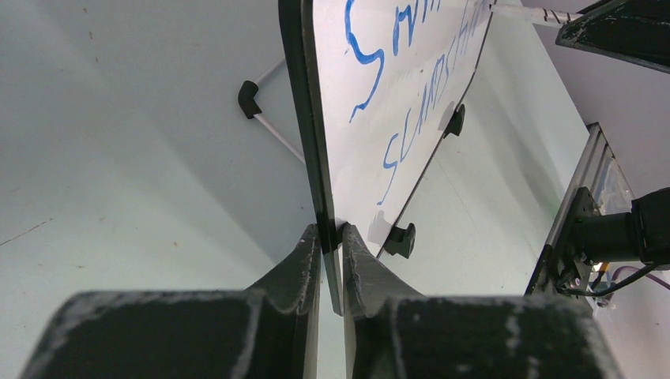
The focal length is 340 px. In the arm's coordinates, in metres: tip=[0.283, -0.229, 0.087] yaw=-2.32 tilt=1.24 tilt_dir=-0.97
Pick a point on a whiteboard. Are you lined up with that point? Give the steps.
Whiteboard: pixel (397, 49)
Where the gripper would land if it went straight down: (261, 253)
Offset right in the image ≈ -0.002 m
Offset up in the image ≈ 0.062 m
Image right, in the arm's axes = (cos(yaw), sin(yaw)) = (cos(-2.32), sin(-2.32)) = (-0.681, -0.732)
Image up, in the arm's axes = (-sin(yaw), cos(yaw)) = (0.732, -0.681)
Move = offset right · image right + offset up · image up = -0.002 · (-0.681, -0.732) + 0.062 · (0.732, -0.681) = (0.047, -0.041) m
Goal = tip + move = (0.283, -0.229) + (0.047, -0.041) = (0.330, -0.270) m
Distance to move = √(0.047² + (-0.041)²) = 0.062 m
Lined up (within 0.02 m)? 0.062 ≥ 0.02, so no
